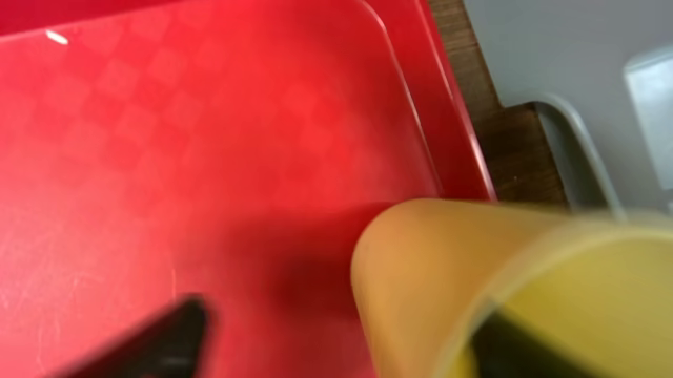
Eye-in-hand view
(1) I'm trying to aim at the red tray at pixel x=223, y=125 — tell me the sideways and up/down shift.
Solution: 43 millimetres left, then 37 millimetres up
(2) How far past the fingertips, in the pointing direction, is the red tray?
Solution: 59 millimetres
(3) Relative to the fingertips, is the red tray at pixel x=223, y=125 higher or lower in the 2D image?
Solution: higher
